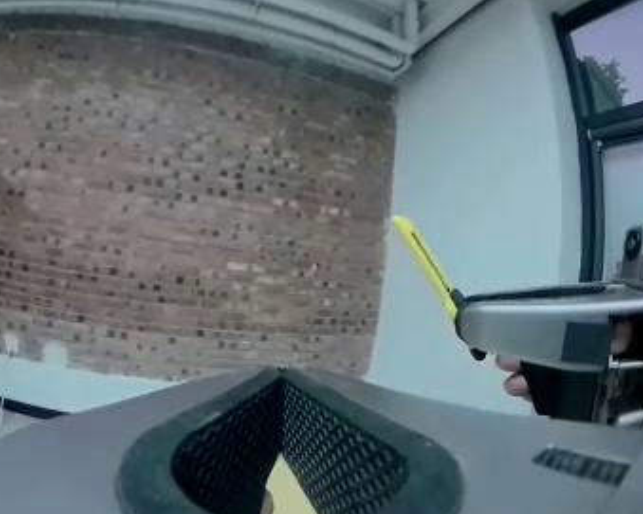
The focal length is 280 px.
Operator: What's the camera depth reading for pixel (x=260, y=63)? I need it in cm. Tell me briefly.
Robot: Its depth is about 151.6 centimetres.
Operator: Pixel (x=239, y=137) is less than 71 centimetres from camera, true? Write 1 for yes and 0 for no.
Robot: 0
Operator: Is pixel (x=171, y=4) less than 200 centimetres from the camera? Write 1 for yes and 0 for no.
Robot: 1
Operator: How far off is pixel (x=241, y=152) from pixel (x=239, y=137)? I need it in cm. Tell me briefly.
Robot: ~9.2 centimetres
